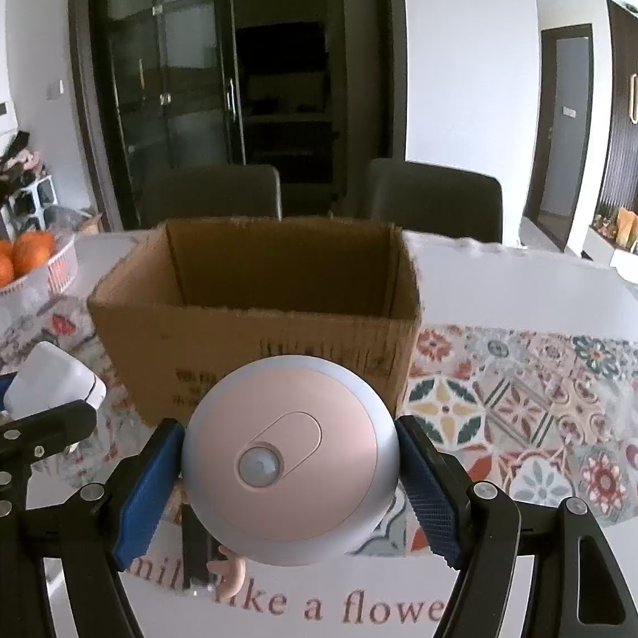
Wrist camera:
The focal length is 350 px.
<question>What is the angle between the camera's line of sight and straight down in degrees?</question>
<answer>53</answer>
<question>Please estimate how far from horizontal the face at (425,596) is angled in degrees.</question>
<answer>0</answer>
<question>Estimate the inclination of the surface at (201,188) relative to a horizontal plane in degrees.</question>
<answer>62</answer>
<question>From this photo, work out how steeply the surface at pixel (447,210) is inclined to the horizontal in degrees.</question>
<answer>64</answer>
